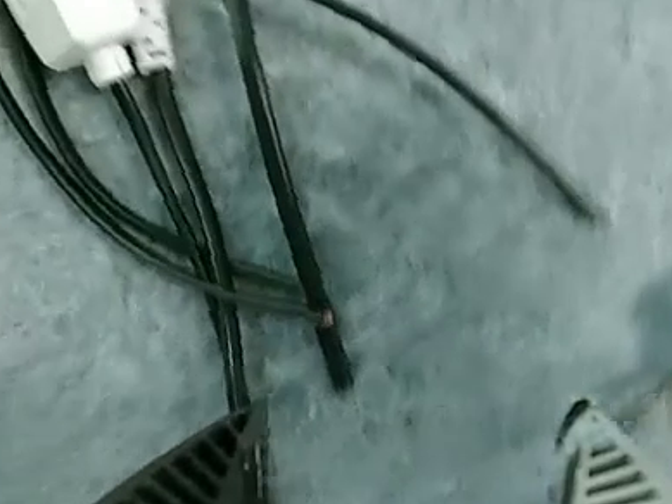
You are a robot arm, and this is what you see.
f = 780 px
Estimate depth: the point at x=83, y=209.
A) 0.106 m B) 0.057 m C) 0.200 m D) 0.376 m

C

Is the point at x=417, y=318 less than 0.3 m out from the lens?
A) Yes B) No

A

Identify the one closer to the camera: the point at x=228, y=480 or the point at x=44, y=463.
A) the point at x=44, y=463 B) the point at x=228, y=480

B

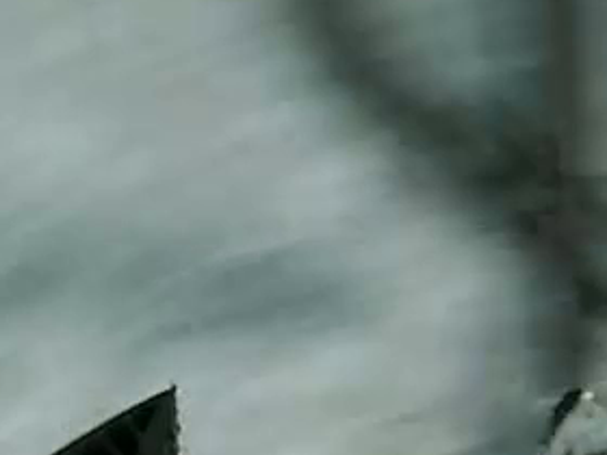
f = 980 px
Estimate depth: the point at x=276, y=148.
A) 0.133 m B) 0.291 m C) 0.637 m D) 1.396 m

A

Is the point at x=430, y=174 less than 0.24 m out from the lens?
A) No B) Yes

B

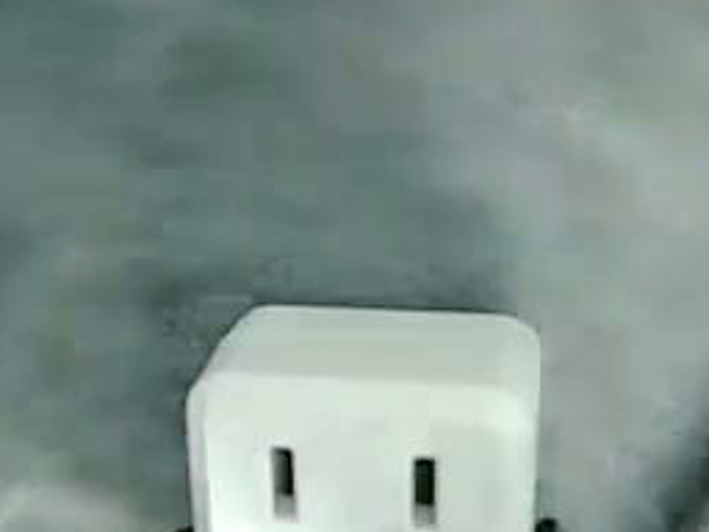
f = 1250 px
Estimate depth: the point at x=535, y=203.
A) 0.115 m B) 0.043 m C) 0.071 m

A

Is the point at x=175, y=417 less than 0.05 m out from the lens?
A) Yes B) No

B

